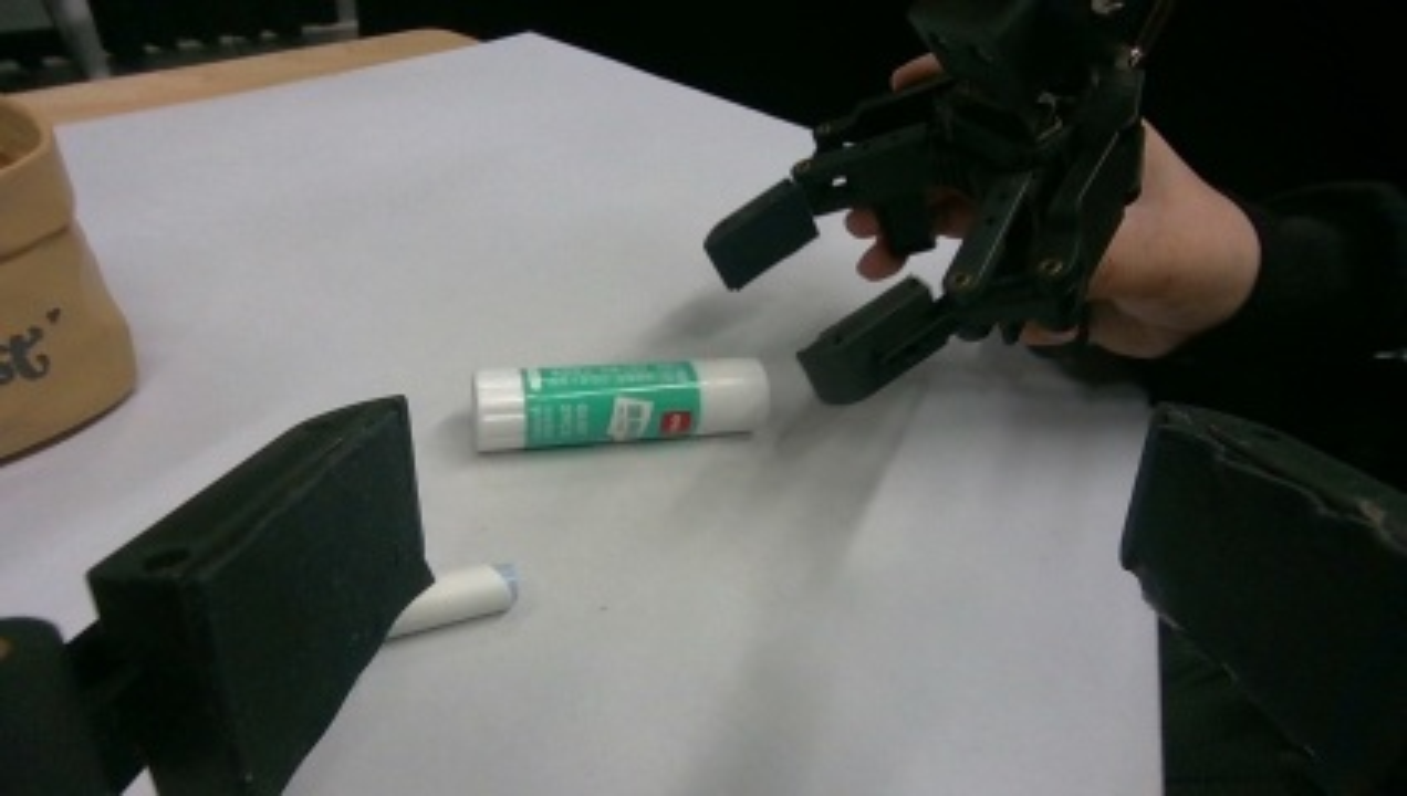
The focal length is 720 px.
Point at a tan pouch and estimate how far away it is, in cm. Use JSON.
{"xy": [64, 336], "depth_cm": 18.9}
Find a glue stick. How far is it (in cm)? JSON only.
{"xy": [582, 406], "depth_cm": 22.5}
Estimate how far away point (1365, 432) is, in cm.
28.1
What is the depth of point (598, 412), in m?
0.23
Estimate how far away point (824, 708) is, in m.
0.18
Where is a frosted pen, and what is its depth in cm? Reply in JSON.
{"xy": [472, 592], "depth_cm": 17.9}
